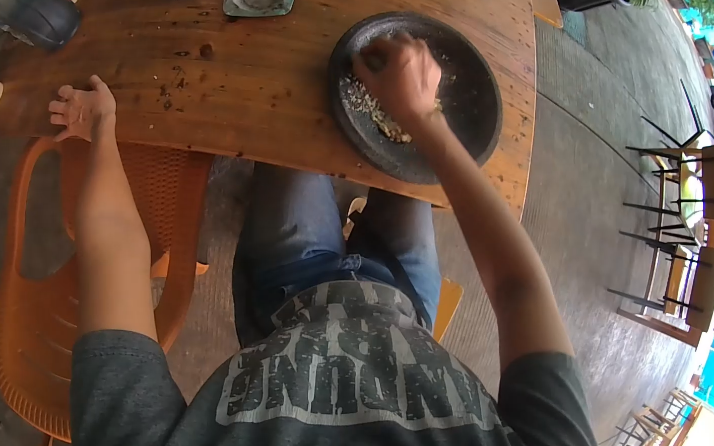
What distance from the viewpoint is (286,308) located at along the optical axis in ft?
1.303

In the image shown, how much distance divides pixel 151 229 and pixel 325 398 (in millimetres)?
672

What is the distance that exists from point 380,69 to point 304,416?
1.143 feet

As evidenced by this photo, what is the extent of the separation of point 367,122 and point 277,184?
0.657ft

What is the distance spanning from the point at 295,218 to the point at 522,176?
0.394 metres

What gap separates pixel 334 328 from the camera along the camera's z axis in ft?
0.811

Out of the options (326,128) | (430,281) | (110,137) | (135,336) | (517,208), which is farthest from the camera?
(430,281)

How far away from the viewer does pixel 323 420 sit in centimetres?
17.1

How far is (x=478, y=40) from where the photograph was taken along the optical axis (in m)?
0.451

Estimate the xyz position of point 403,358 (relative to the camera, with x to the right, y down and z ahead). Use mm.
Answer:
(37, 104, 222)

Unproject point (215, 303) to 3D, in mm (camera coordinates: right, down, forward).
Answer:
(-464, 260, 917)

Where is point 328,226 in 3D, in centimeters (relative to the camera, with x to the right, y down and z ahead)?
(-4.5, 0.6, 50.1)

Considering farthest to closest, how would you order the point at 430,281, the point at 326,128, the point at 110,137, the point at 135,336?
the point at 430,281 → the point at 326,128 → the point at 110,137 → the point at 135,336

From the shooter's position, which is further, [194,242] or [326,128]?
[194,242]

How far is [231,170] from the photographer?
0.913m

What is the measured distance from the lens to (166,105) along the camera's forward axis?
0.352 m

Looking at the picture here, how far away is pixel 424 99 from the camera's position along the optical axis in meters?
0.319

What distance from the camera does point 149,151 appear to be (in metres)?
0.607

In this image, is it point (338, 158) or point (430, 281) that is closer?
point (338, 158)

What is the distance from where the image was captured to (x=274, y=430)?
0.487 feet

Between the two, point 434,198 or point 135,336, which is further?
point 434,198

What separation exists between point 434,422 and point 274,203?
15.91 inches

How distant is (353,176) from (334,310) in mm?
183
